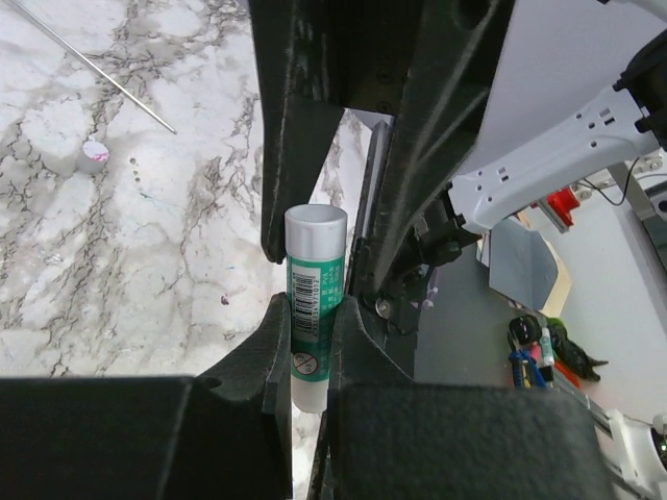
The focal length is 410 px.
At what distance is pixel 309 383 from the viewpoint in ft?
0.453

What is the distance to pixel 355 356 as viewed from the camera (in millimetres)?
91

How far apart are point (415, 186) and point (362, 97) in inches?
1.90

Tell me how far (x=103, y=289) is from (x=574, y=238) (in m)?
2.799

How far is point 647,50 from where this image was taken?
0.361m

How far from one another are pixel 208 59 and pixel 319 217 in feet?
1.578

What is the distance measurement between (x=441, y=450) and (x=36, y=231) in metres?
0.358

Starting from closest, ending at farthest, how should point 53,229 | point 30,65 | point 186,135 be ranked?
point 53,229 < point 30,65 < point 186,135

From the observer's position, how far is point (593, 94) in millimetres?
650

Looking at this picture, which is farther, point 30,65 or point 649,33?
point 649,33

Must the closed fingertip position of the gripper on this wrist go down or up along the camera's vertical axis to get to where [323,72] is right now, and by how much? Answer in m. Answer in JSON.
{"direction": "up", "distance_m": 0.080}

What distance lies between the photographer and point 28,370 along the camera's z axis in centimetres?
26.6

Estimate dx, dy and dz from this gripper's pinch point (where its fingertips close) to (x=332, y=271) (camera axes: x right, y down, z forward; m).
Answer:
(0.005, -0.014, -0.020)

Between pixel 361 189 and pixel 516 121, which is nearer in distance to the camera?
pixel 361 189

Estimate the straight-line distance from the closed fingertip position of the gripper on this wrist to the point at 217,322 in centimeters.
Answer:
25.2

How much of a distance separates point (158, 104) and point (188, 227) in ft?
0.474

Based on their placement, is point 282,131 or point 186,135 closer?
point 282,131

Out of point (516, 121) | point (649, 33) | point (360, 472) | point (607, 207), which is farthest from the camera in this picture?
point (607, 207)

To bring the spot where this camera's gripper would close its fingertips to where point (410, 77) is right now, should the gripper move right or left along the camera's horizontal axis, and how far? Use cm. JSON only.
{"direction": "right", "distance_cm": 2.6}

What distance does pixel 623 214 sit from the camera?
7.892ft

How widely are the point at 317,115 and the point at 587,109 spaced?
0.369 metres

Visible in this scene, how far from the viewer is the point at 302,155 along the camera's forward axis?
134 mm

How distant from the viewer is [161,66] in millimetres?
452

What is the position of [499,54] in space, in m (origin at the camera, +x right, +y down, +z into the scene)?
(0.051, -0.063, 0.128)

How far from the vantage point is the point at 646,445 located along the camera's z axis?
2.828 feet

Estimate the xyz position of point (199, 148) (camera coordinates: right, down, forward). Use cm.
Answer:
(-15.0, -11.6, 44.4)

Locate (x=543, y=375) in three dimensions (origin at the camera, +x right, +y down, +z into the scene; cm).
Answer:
(41.2, 24.1, 81.0)
